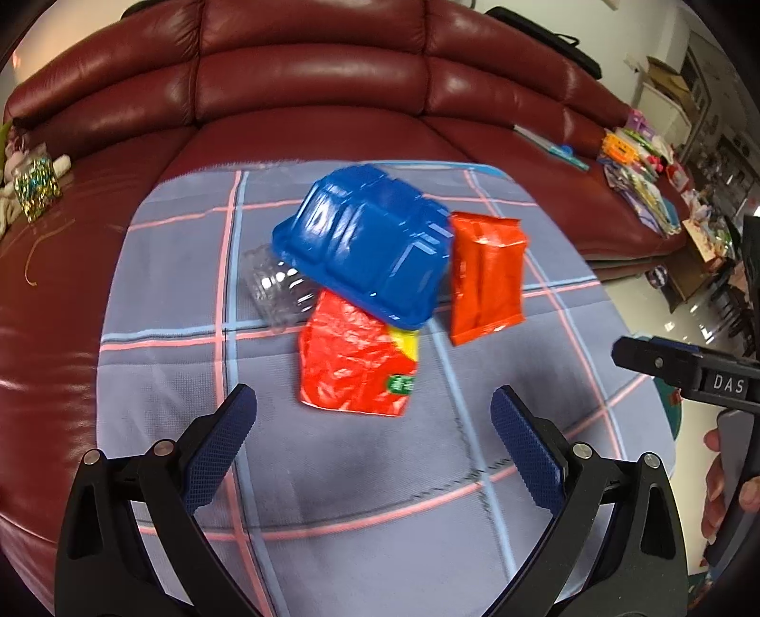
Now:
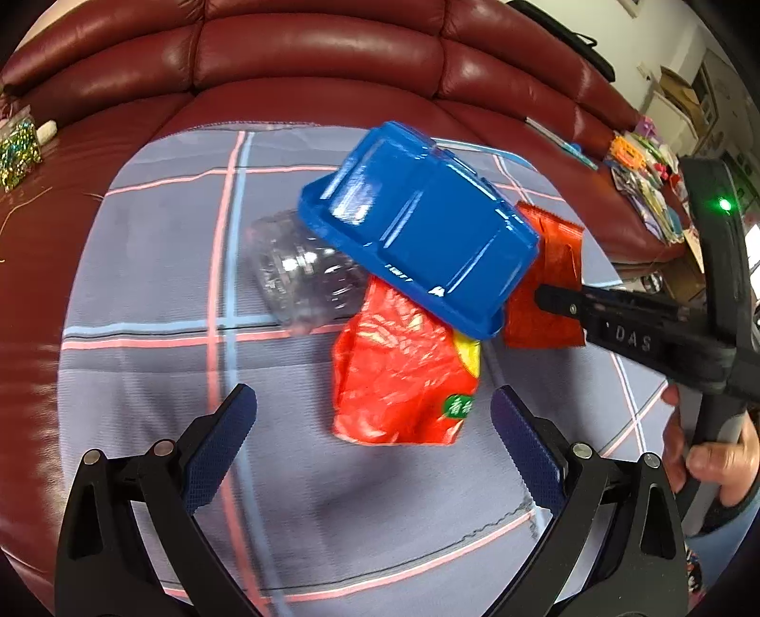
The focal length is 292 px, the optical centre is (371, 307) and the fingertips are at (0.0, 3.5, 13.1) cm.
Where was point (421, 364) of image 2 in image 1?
[361, 348]
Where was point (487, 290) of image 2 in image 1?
[408, 292]
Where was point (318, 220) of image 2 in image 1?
[284, 250]
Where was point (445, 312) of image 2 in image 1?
[376, 309]
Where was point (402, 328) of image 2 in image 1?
[344, 322]
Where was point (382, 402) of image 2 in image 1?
[333, 376]
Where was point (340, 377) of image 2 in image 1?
[305, 360]
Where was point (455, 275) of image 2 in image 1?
[382, 281]
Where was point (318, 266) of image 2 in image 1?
[285, 283]
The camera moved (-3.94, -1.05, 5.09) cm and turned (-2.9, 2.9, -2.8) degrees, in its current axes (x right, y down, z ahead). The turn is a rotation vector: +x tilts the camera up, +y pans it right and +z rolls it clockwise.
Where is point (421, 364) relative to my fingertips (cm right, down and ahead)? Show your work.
Match in image 1: (361, 348)
Lens distortion: small
With the camera's turn undone = (361, 348) rotated by (2.9, -2.9, 2.8) degrees = (345, 332)
Disparity in x = 345 − 421 = -76 px
Pixels from centre = 345 − 371 = -26 px
Depth = (focal length × move right − pixels from centre × move ahead) / disparity = (292 × (-3.94) − (-26) × 5.09) / (-76) = (-1150.48 − (-132.34)) / (-76) = -1018.14 / (-76) = 13.4 cm
Right of the camera = (x − centre x) × depth / focal length = (421 − 371) × 13.4 / 292 = 2.3 cm
Down from the camera = (y − centre y) × depth / focal length = (364 − 307) × 13.4 / 292 = 2.6 cm
Offset = (right, down, depth) − fingertips = (2.3, 2.6, 13.4) − (0.0, 3.5, 13.1) = (2.3, -0.9, 0.3) cm
Between the fingers? maybe
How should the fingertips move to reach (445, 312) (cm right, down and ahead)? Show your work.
Match in image 1: (376, 309)
Lens distortion: small
With the camera's turn undone = (376, 309) rotated by (2.9, -2.9, 2.8) degrees = (361, 294)
Disparity in x = 361 − 445 = -84 px
Pixels from centre = 361 − 371 = -10 px
Depth = (focal length × move right − pixels from centre × move ahead) / disparity = (292 × (-3.94) − (-10) × 5.09) / (-84) = (-1150.48 − (-50.9)) / (-84) = -1099.58 / (-84) = 13.1 cm
Right of the camera = (x − centre x) × depth / focal length = (445 − 371) × 13.1 / 292 = 3.3 cm
Down from the camera = (y − centre y) × depth / focal length = (312 − 307) × 13.1 / 292 = 0.2 cm
Offset = (right, down, depth) − fingertips = (3.3, 0.2, 13.1) − (0.0, 3.5, 13.1) = (3.3, -3.3, 0.0) cm
Between the fingers? no
